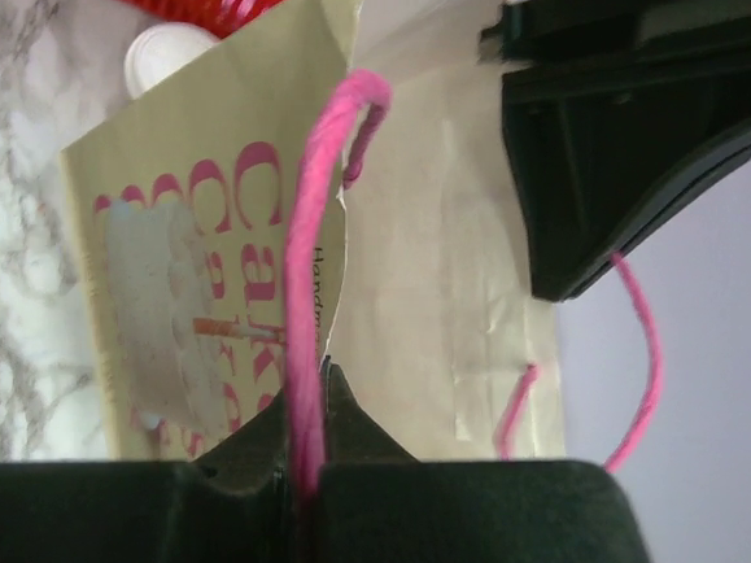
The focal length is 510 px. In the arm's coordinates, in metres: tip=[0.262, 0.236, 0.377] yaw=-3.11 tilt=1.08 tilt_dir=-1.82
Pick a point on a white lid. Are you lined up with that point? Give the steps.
White lid: at (161, 48)
Spot straight below the gripper: (262, 379)
Error right in the picture ≈ -0.018 m
Error up in the picture ≈ 0.253 m
Picture right, in the arm's axes = (cos(yaw), sin(yaw)) = (cos(-3.11), sin(-3.11)) = (-1.000, -0.032)
Picture up, in the arm's axes = (-sin(yaw), cos(yaw)) = (0.032, -1.000)
Move = error right × picture right + error up × picture up = -0.018 × (-1.000, -0.032) + 0.253 × (0.032, -1.000) = (0.026, -0.252) m
New position = tip + move = (0.262, 0.236) + (0.026, -0.252) = (0.288, -0.016) m
Length of the move = √(0.026² + (-0.252)²) = 0.253 m
Lined up (within 0.02 m)? 0.253 ≥ 0.02, so no
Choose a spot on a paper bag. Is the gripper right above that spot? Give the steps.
Paper bag: at (182, 184)
Spot straight below the gripper: (262, 379)
Error right in the picture ≈ -0.028 m
Error up in the picture ≈ 0.081 m
Picture right, in the arm's axes = (cos(yaw), sin(yaw)) = (cos(-3.11), sin(-3.11)) = (-1.000, -0.032)
Picture up, in the arm's axes = (-sin(yaw), cos(yaw)) = (0.032, -1.000)
Move = error right × picture right + error up × picture up = -0.028 × (-1.000, -0.032) + 0.081 × (0.032, -1.000) = (0.031, -0.080) m
New position = tip + move = (0.262, 0.236) + (0.031, -0.080) = (0.293, 0.156) m
Length of the move = √(0.031² + (-0.080)²) = 0.086 m
Lined up (within 0.02 m)? 0.086 ≥ 0.02, so no
